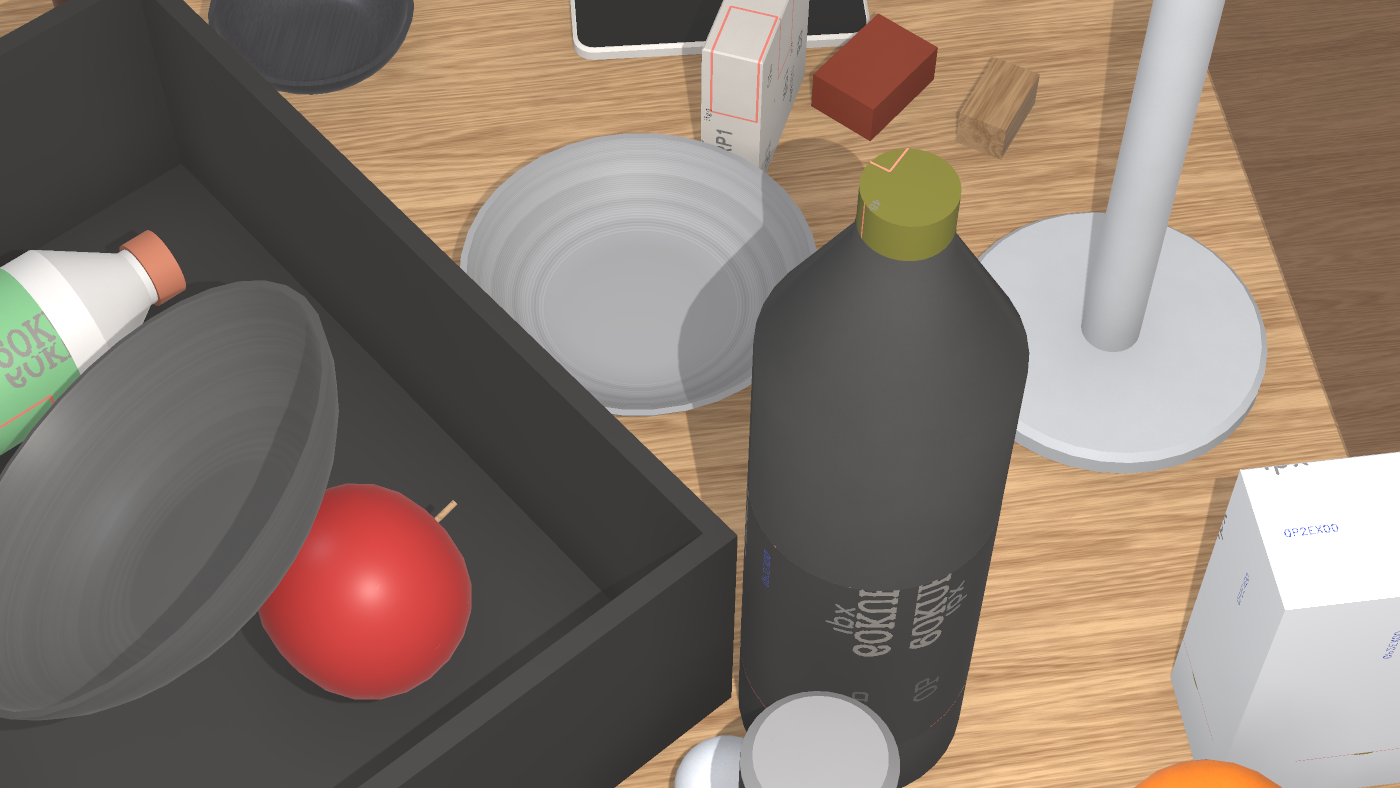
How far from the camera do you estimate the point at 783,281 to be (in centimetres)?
78.6

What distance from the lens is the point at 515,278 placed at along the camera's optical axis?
1077mm

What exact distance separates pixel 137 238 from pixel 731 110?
262 millimetres

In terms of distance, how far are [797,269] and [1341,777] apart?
32.6 centimetres

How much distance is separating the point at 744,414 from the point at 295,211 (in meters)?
0.21

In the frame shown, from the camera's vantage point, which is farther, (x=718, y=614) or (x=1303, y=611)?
(x=718, y=614)

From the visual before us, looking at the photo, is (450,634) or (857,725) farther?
(450,634)

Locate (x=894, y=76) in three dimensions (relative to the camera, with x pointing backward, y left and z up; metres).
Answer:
(-1.134, -0.090, 0.147)

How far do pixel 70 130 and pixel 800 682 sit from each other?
0.42m

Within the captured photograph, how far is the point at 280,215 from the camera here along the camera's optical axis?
1052 millimetres

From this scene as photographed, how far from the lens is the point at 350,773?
37.24 inches

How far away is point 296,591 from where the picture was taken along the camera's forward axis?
0.90 m

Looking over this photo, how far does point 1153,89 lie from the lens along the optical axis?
36.31 inches

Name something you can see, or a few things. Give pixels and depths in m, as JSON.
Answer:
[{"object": "bowl", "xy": [313, 39], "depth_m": 1.169}, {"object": "box", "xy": [752, 75], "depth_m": 1.055}]

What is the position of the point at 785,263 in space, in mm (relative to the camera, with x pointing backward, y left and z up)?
(-1074, -38, 57)

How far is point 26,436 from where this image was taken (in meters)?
1.01

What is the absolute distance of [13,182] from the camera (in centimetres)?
105.7
